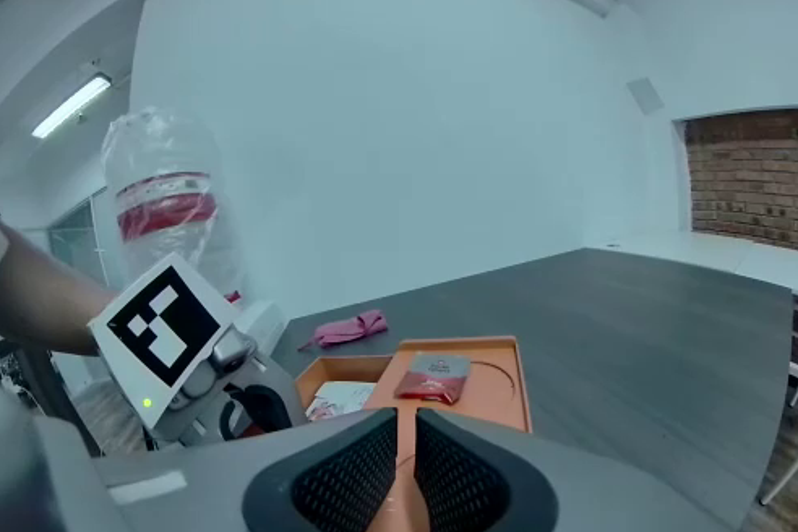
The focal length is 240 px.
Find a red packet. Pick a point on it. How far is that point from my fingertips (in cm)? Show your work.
Where the fingertips would meet: pixel (396, 406), depth ≈ 10.7 cm
Red packet: pixel (432, 378), depth ≈ 21.6 cm
Forward = object depth − fingertip depth = 21.6 − 10.7 = 10.9 cm
Right of the fingertips ≈ 2.6 cm
Down from the fingertips ≈ 2.7 cm
Distance = √(forward² + right² + down²) = √(10.9² + 2.6² + 2.7²) = 11.5 cm
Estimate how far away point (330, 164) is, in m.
0.608
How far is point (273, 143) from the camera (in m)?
0.552
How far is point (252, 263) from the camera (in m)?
0.619
